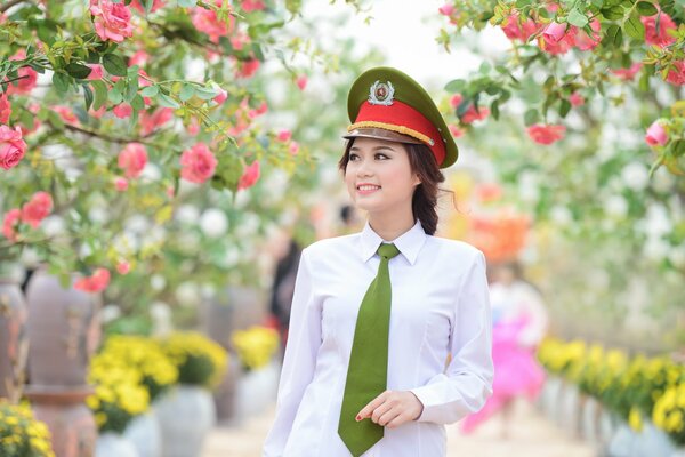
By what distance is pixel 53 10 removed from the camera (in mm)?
7061

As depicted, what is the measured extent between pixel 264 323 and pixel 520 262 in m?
3.84

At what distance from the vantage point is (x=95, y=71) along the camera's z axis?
581 centimetres

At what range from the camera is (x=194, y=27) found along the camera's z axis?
24.5 feet

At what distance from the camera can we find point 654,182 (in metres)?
13.0

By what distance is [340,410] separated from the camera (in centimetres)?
512

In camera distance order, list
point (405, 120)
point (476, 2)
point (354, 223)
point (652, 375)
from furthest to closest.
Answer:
point (354, 223) > point (652, 375) > point (476, 2) > point (405, 120)

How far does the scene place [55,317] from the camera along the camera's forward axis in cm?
987

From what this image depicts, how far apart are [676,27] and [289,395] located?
69.8 inches

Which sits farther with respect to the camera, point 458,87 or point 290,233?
point 290,233

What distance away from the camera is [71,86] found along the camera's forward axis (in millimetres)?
6450

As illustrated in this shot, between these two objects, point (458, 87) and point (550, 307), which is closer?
point (458, 87)

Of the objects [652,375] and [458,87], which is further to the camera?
[652,375]

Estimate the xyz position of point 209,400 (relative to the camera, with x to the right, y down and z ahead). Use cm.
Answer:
(-100, 129, 1554)

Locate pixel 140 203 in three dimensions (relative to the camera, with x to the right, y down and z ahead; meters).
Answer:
(-0.88, -0.11, 8.98)

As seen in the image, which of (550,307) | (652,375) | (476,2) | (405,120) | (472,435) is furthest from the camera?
(550,307)

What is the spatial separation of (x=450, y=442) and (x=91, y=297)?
29.2 ft

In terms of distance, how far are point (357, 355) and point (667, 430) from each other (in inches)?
249

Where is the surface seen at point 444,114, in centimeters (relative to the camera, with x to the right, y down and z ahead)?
(37, -42, 755)

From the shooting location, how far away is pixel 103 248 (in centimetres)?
829

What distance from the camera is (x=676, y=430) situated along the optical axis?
1097 centimetres

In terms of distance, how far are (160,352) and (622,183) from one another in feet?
12.6

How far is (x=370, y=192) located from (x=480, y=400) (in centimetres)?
62
